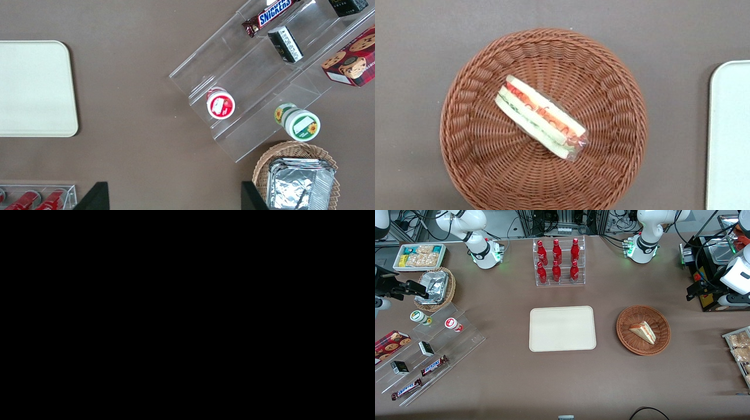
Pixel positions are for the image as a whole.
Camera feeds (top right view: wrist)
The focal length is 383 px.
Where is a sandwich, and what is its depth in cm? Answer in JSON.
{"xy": [542, 119], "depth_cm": 49.4}
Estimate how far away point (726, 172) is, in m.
0.609
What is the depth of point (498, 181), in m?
0.594
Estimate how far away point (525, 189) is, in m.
0.597
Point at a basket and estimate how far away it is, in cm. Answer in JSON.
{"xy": [485, 173], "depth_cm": 59.1}
